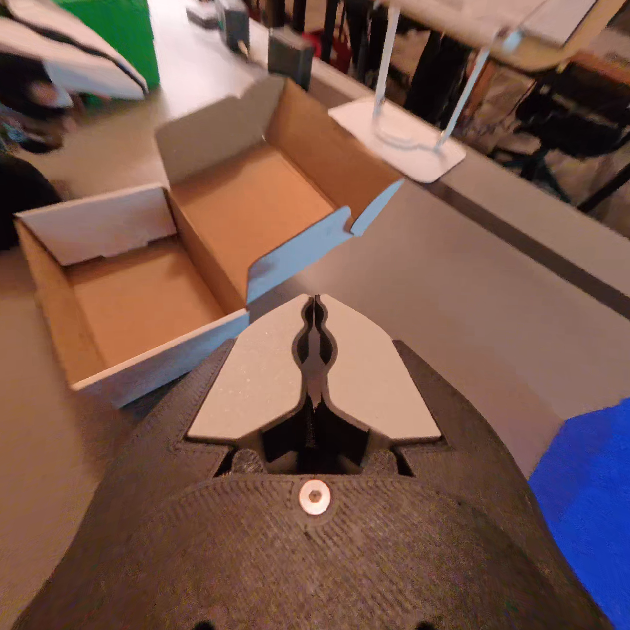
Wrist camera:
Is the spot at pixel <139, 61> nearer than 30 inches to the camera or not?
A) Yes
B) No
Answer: A)
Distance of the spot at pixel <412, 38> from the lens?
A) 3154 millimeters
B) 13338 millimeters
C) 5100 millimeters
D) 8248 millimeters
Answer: A)
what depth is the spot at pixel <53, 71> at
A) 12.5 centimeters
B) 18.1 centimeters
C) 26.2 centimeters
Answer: B)
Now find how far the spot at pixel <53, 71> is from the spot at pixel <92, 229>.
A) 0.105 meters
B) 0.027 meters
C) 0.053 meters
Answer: A)
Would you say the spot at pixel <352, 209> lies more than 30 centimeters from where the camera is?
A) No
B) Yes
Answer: A)
